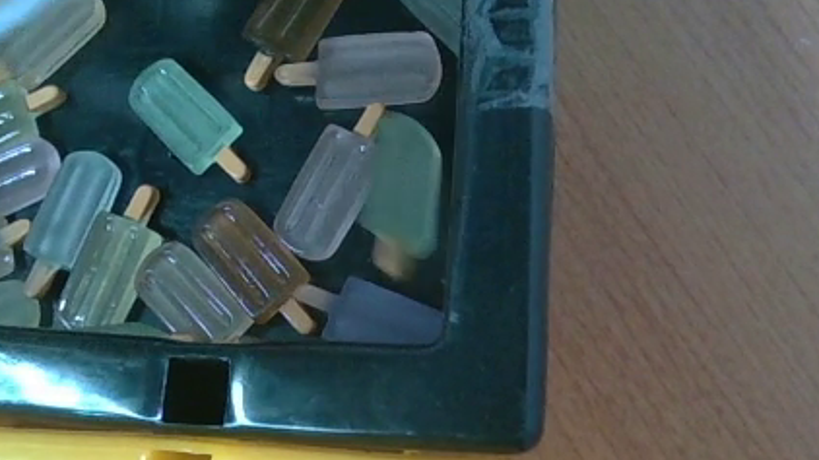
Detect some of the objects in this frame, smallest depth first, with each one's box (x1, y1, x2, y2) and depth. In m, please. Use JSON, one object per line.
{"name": "popsicle charm", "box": [274, 105, 384, 260], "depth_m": 0.155}
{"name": "popsicle charm", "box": [276, 31, 442, 111], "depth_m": 0.156}
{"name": "popsicle charm", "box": [56, 184, 163, 330], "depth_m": 0.160}
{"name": "popsicle charm", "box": [128, 58, 252, 182], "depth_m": 0.166}

